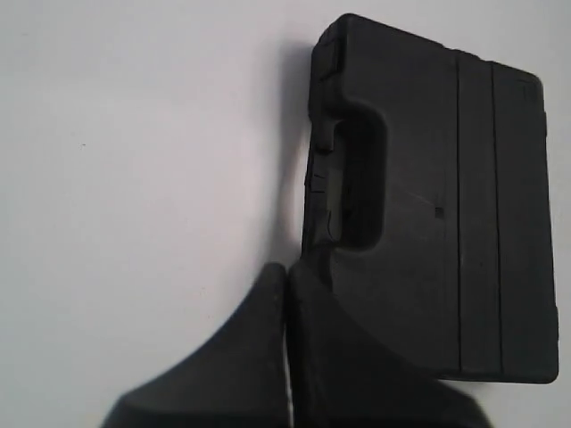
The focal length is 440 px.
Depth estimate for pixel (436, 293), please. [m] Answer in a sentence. Pixel (436, 293) appears at a camera distance of 0.318 metres.
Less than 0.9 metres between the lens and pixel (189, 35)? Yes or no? yes
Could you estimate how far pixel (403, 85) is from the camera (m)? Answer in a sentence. The photo places pixel (403, 85) at a depth of 0.346 metres.
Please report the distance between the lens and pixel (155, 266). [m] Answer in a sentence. Measured from the camera, pixel (155, 266) is 0.311 metres away.
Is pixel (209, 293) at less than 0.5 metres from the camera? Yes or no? yes
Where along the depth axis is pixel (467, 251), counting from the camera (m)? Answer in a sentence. The distance between the camera and pixel (467, 251) comes out to 0.335 metres.
